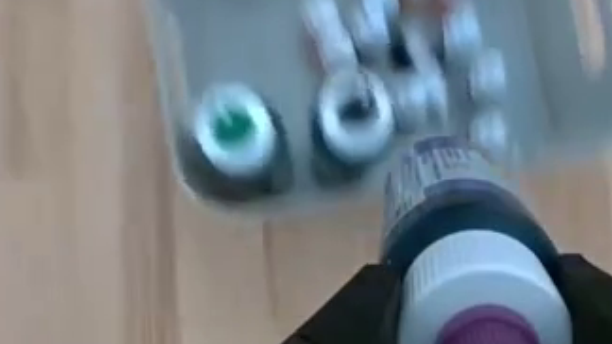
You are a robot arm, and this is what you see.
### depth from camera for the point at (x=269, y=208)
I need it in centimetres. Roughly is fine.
Around 32 centimetres.

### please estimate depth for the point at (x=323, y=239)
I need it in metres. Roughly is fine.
It's 0.32 metres away.

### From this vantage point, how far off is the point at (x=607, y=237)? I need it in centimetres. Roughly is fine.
Its depth is about 32 centimetres.

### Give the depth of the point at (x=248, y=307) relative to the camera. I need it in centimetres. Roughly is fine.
I'd estimate 31 centimetres.

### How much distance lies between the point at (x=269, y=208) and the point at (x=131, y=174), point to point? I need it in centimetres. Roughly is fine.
~7 centimetres

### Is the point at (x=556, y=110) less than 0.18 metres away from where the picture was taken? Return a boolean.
false

